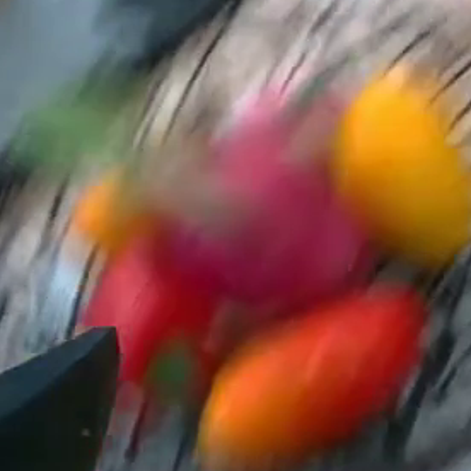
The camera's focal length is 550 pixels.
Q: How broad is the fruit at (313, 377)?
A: The width across the fruit at (313, 377) works out to 5.9 cm.
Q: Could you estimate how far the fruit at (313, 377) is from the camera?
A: The camera depth at the fruit at (313, 377) is 24.7 cm.
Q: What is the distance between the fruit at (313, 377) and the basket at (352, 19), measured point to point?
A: In the real scene, the fruit at (313, 377) and the basket at (352, 19) are separated by 41.0 cm, point to point.
